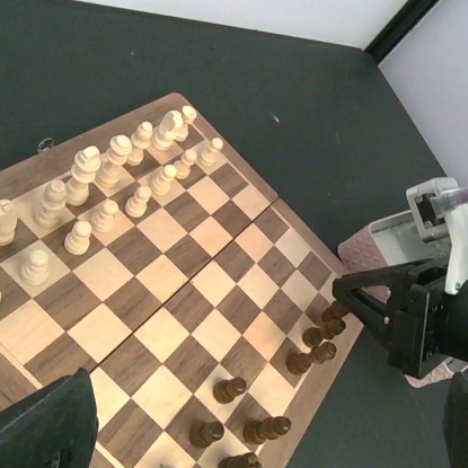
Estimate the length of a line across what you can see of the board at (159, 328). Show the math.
Actual span ≈ 28.4 cm
Endpoints: (2, 171), (288, 457)
Span in pixels = √((288 - 2)² + (457 - 171)²) = 404 px
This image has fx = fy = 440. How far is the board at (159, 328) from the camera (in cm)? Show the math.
Depth = focal length · actual span / span in pixels = 440 · 28.4 / 404 = 30.9 cm
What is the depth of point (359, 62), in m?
0.73
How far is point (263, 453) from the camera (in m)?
0.31
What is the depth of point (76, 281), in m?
0.29
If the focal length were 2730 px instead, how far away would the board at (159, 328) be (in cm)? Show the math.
Depth = focal length · actual span / span in pixels = 2730 · 28.4 / 404 = 191.9 cm
